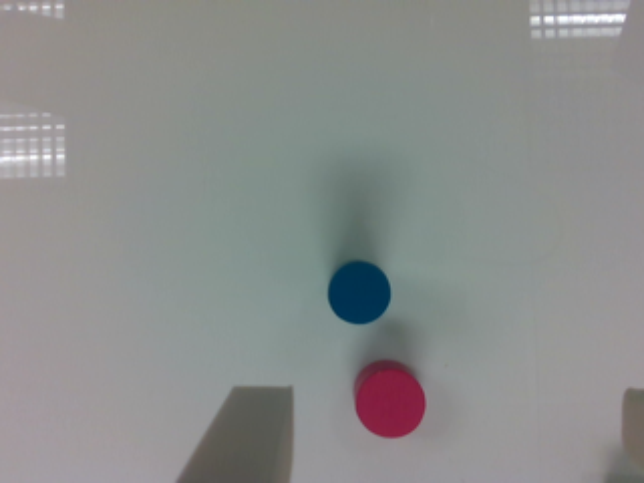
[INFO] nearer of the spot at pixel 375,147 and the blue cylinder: blue cylinder
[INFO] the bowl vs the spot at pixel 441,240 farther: No bowl in view
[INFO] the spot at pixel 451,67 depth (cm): 33.7
